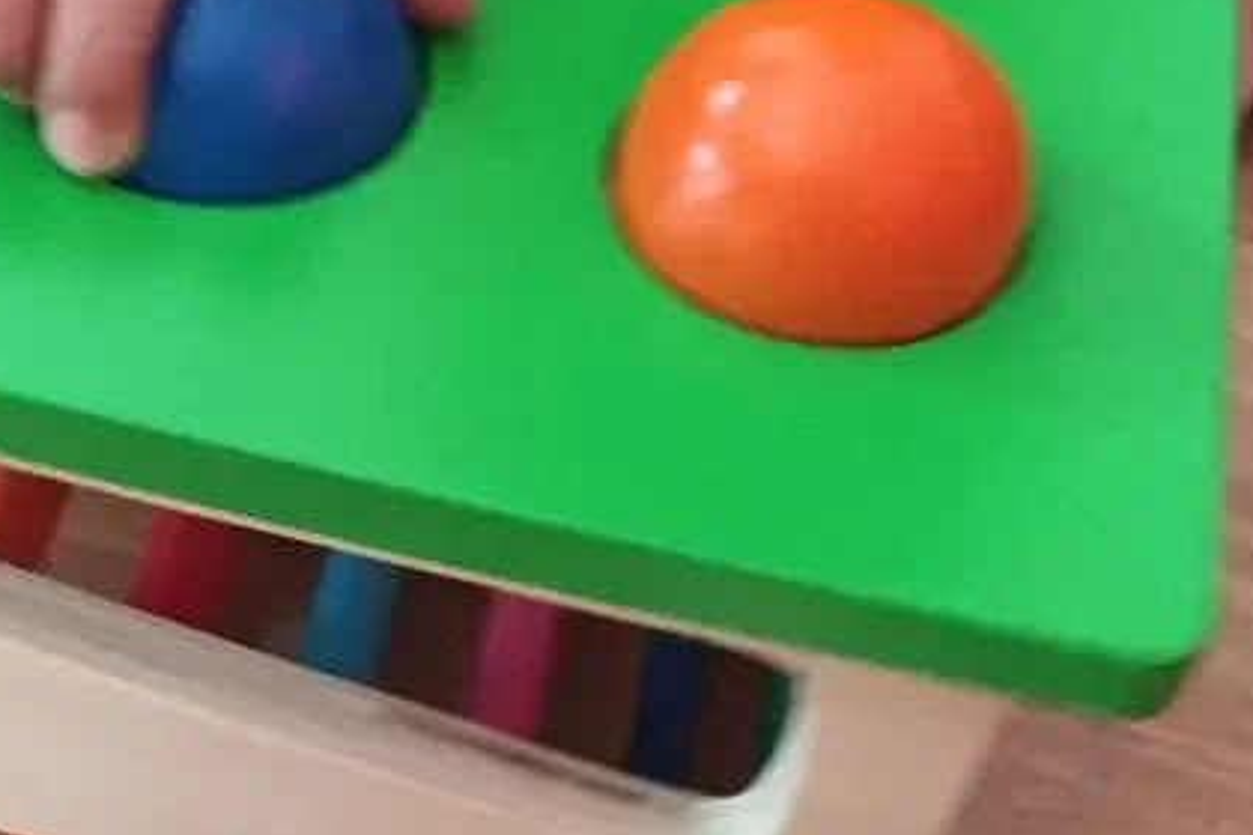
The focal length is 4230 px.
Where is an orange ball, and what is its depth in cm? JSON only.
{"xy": [827, 168], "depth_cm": 47.1}
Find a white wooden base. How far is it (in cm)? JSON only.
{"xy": [102, 693], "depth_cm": 51.3}
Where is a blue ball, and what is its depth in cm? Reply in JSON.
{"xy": [275, 70], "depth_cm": 48.4}
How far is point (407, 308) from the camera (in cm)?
48.1
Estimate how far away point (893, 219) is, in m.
0.469
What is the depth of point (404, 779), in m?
0.509
